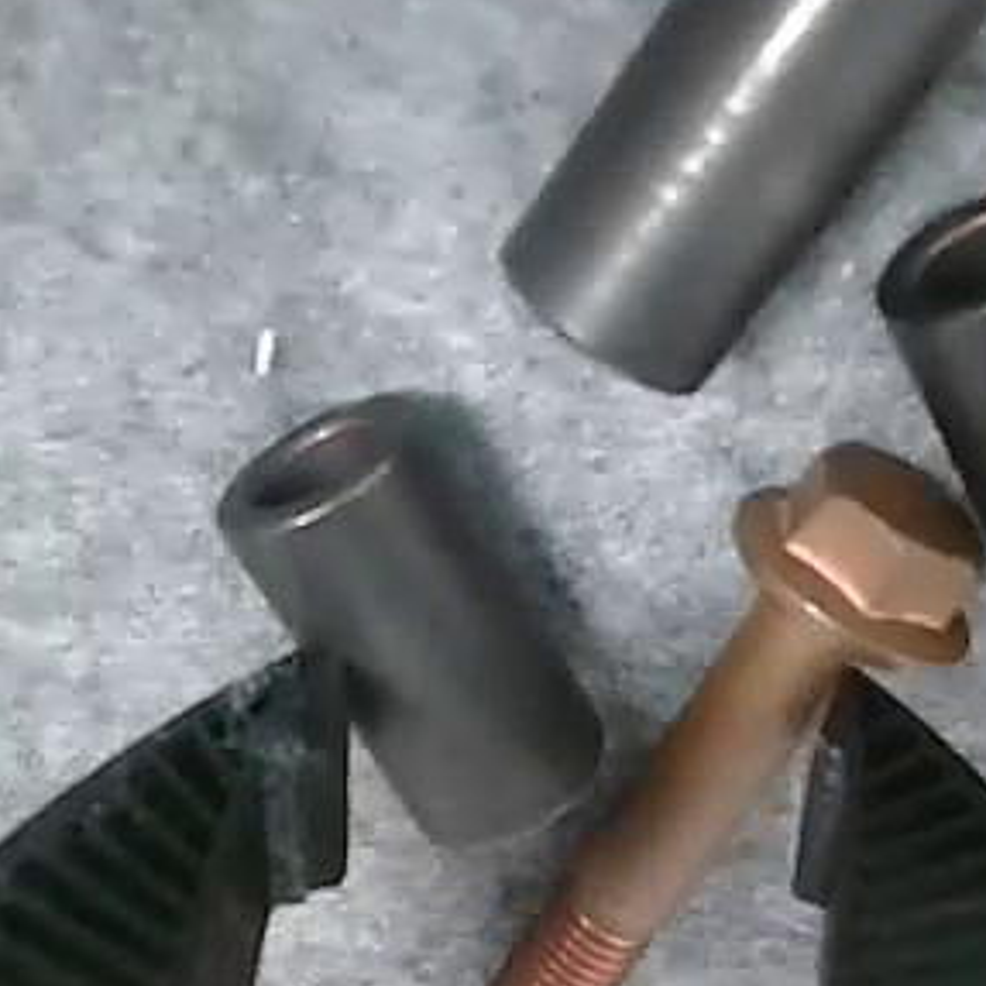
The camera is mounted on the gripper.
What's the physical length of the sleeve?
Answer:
3.8 cm
